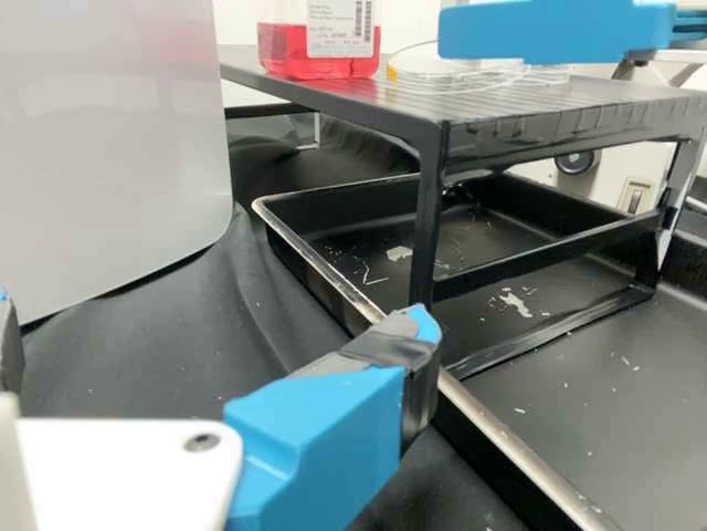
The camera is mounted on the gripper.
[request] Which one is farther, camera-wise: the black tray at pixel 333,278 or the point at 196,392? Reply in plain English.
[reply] Of the black tray at pixel 333,278 and the point at 196,392, the more remote from the camera is the black tray at pixel 333,278.
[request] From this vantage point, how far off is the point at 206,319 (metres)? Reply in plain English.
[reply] The depth of the point at 206,319 is 0.347m.
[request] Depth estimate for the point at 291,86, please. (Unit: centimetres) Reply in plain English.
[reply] The point at 291,86 is at a depth of 33.3cm.
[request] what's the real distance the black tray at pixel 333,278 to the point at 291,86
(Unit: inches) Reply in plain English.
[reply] Taking depth into account, the black tray at pixel 333,278 and the point at 291,86 are 5.2in apart.
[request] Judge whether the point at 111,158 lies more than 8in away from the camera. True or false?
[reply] True
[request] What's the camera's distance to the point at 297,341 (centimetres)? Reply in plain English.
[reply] Along the camera's viewing axis, the point at 297,341 is 32.7cm out.
